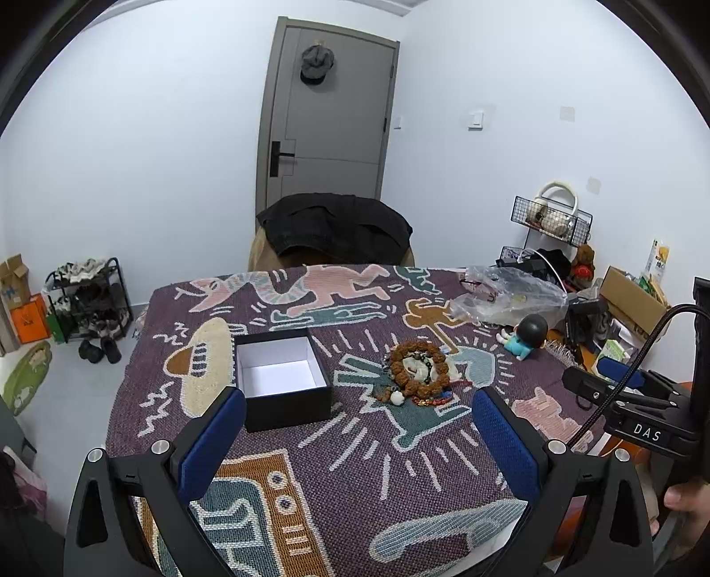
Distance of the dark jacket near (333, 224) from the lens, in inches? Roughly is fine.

32 in

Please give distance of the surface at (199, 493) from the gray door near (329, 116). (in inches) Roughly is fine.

75 in

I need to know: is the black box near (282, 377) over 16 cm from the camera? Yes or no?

yes

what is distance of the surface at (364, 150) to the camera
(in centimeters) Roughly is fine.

166 cm

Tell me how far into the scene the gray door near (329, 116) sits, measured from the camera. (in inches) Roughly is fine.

57 in

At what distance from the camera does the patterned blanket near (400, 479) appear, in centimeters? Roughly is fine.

25 cm

